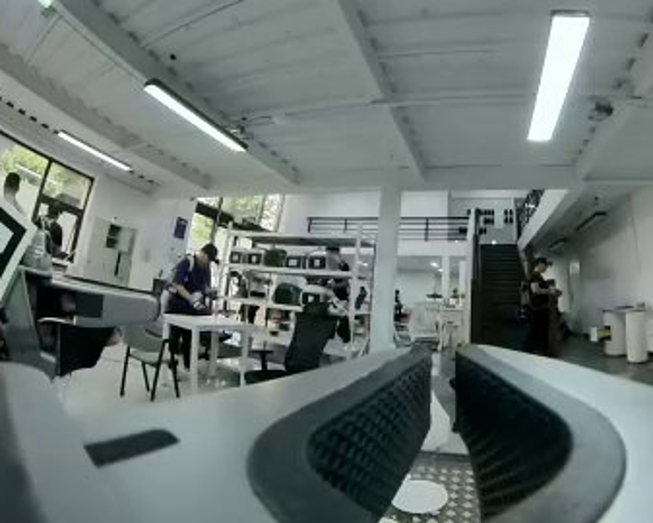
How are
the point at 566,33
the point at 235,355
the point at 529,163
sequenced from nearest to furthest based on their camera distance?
the point at 566,33
the point at 529,163
the point at 235,355

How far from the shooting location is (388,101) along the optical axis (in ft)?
6.773

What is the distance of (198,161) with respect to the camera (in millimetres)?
4834

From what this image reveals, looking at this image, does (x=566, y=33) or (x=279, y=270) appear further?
(x=279, y=270)

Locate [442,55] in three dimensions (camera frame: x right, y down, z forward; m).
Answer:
(0.725, -1.473, 1.652)

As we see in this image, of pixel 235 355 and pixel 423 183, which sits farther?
pixel 235 355

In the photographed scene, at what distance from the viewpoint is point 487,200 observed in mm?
6027

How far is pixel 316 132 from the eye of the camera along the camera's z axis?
3252 millimetres

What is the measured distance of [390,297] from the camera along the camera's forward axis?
351.0 centimetres

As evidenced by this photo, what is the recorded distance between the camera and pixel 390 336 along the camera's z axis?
3435 millimetres

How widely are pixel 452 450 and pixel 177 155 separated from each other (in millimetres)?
5288

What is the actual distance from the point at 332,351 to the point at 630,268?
14.821 feet

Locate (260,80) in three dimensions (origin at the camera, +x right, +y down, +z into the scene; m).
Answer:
(-0.701, -1.578, 2.487)

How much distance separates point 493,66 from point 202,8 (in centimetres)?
220.0

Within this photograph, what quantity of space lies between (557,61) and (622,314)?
13.200 feet

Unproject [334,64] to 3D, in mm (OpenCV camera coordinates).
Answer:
(-41, -1534, 2079)

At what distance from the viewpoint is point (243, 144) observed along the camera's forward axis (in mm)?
3110

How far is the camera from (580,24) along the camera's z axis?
708mm

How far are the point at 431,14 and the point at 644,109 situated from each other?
213.1cm

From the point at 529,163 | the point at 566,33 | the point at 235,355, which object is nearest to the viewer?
the point at 566,33

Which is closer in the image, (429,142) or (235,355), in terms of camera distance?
(429,142)

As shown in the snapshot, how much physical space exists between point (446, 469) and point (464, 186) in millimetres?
3229

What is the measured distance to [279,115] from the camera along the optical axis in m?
2.549
